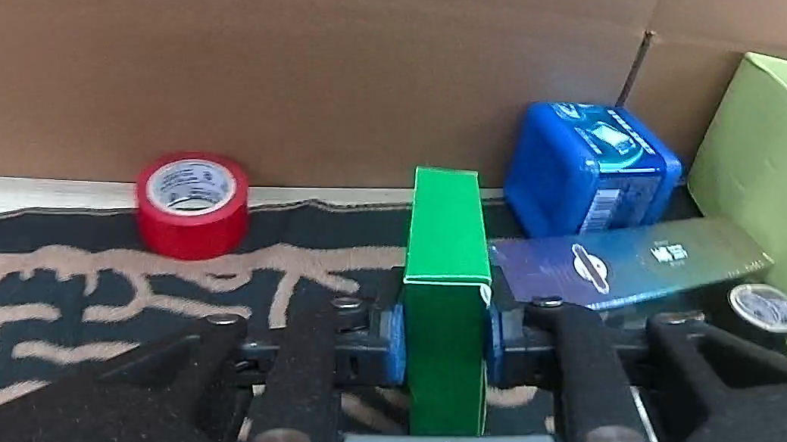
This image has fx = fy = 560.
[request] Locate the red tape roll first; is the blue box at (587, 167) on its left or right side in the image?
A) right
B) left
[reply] A
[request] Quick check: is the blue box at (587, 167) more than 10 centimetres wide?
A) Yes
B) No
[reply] B
